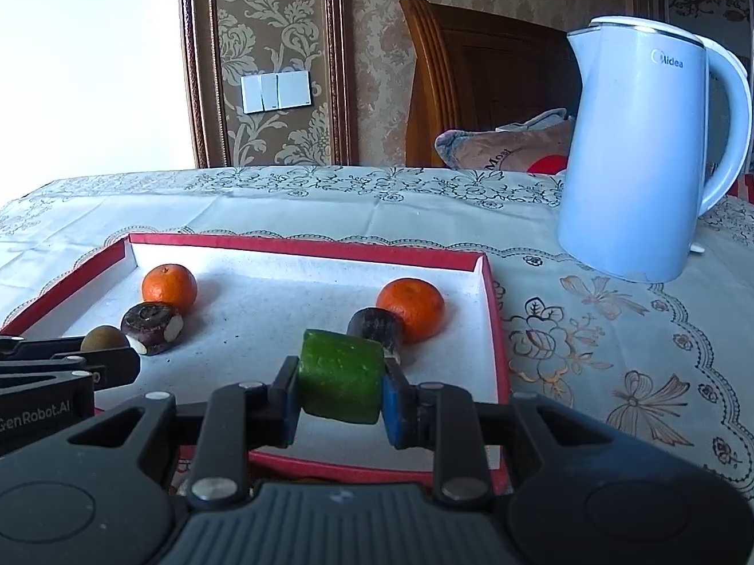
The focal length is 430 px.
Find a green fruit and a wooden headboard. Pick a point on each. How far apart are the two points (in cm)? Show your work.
Green fruit: at (341, 371), depth: about 12.5 cm
Wooden headboard: at (488, 71), depth: about 122.0 cm
Offset in the image plane: about 80.2 cm
Depth offset = 122.0 - 12.5 = 109.5 cm
Total distance = sqrt(offset in the image plane^2 + depth offset^2) = sqrt(80.2^2 + 109.5^2) = 135.7 cm
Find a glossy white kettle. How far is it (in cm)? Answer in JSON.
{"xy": [637, 190], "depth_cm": 30.0}
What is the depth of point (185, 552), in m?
0.04
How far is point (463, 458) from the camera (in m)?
0.07
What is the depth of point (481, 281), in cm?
29.3
